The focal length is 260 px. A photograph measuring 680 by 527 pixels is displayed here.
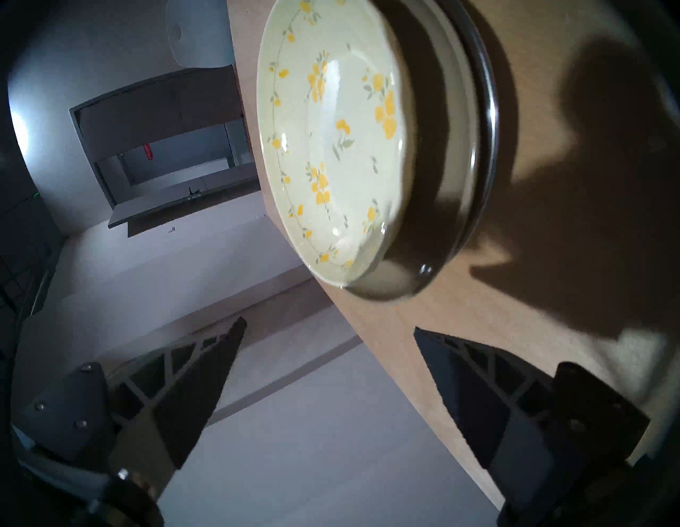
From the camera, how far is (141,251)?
258.4 centimetres

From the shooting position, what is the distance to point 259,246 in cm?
218.5

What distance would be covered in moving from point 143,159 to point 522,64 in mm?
6016

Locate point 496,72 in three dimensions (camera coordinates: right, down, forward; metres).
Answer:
(0.074, -0.086, 0.099)

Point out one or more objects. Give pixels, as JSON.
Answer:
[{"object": "olive-tan plate", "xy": [458, 121]}, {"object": "shiny steel plate", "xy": [488, 110]}]

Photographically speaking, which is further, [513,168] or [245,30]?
[245,30]

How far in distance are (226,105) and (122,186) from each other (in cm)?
297.5

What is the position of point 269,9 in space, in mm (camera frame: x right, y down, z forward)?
(-76, -291, 246)

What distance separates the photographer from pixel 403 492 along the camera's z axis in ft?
3.35

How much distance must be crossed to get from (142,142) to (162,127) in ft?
1.07

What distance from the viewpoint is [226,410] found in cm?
137.2

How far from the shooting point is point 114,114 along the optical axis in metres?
2.56

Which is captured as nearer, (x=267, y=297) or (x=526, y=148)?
(x=526, y=148)

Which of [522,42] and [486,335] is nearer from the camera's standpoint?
[522,42]

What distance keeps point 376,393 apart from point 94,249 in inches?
139.36

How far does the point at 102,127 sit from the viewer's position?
255.7 centimetres

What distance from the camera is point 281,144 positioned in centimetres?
23.6

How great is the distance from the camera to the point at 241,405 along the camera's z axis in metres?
1.40
